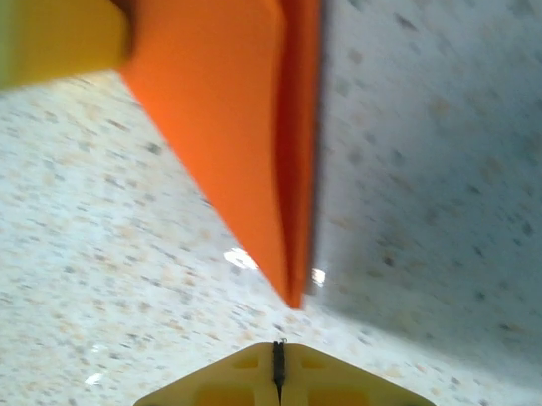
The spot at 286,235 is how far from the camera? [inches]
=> 4.1 inches.
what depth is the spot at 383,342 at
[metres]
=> 0.103 metres.
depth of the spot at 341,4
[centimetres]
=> 8.8 centimetres.
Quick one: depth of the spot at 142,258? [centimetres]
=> 13.5 centimetres.
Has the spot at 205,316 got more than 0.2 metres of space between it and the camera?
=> No.
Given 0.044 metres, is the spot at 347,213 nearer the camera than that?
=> No.
